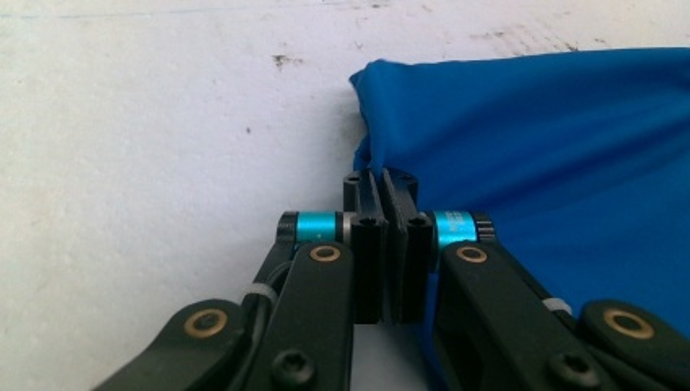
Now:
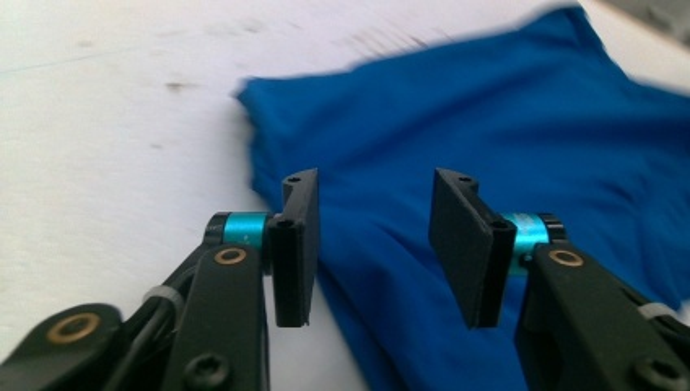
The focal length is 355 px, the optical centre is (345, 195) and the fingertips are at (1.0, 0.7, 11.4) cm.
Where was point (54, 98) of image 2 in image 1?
[148, 53]
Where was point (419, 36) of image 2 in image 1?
[574, 43]
